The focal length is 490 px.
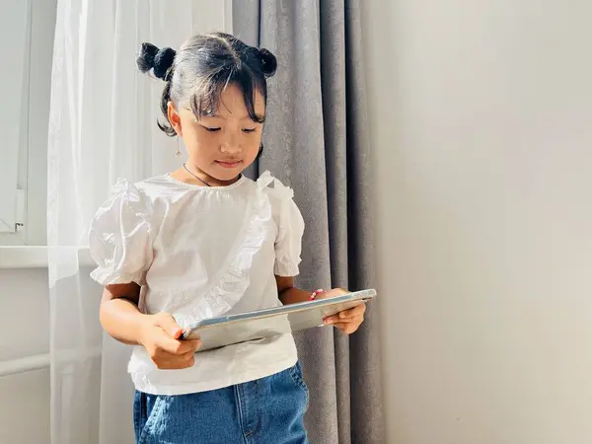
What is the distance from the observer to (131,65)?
883 mm

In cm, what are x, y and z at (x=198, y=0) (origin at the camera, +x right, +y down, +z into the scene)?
(-19, -44, 96)

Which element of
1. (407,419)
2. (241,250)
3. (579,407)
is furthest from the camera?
(407,419)

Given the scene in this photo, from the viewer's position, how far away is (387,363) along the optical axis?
1215 millimetres

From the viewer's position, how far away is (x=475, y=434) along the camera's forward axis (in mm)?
1073

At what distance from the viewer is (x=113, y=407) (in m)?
0.82

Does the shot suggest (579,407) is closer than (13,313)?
No

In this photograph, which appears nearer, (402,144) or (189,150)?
(189,150)

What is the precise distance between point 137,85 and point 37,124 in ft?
0.82

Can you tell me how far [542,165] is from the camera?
100 centimetres

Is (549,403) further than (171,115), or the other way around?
(549,403)

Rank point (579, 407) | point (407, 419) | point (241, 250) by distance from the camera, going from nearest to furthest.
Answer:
point (241, 250) → point (579, 407) → point (407, 419)

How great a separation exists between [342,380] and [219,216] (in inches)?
24.0

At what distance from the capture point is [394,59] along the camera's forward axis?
1.24 meters

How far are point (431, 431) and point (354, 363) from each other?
23 cm

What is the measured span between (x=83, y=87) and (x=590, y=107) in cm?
95

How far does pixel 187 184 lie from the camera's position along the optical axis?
2.44ft

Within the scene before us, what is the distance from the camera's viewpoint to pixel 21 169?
3.14 feet

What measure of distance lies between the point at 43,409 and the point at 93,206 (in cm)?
36

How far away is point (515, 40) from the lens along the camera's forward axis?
3.44ft

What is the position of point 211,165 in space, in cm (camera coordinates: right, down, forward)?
(-13, -8, 73)

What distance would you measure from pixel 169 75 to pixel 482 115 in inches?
27.6

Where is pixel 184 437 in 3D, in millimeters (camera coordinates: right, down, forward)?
(-150, 289, 651)
